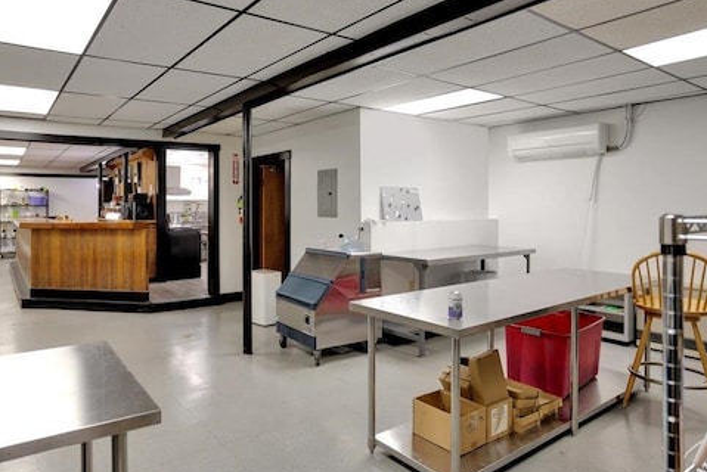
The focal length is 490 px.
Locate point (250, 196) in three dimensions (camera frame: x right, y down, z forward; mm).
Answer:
(-1072, -403, 5007)

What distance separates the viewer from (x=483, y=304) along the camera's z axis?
9.44 feet

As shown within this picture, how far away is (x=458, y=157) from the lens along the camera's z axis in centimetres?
653

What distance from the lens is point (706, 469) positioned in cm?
98

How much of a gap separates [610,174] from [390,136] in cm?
254

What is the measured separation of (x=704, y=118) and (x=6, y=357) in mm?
6085

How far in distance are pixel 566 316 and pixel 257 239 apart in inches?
189

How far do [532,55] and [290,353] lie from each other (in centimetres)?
337

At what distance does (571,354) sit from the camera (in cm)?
323

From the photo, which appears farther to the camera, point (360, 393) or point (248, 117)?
point (248, 117)

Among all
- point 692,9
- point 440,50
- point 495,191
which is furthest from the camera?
point 495,191

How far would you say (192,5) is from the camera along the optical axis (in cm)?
272

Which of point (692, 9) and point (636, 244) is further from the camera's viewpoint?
point (636, 244)

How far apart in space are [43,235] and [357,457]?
6.19 meters

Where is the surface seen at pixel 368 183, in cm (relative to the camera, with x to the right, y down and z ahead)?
(15, -58, 547)

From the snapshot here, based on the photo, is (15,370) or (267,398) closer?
(15,370)

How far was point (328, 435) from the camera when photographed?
10.2 ft

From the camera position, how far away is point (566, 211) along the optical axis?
625cm

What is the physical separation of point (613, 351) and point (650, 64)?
9.05ft

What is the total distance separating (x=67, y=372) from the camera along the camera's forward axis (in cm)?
162

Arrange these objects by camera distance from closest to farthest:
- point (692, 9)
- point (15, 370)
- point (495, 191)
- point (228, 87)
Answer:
point (15, 370) < point (692, 9) < point (228, 87) < point (495, 191)

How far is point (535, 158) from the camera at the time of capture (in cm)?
636

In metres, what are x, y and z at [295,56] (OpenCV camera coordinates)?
(-0.44, -1.36, 3.73)
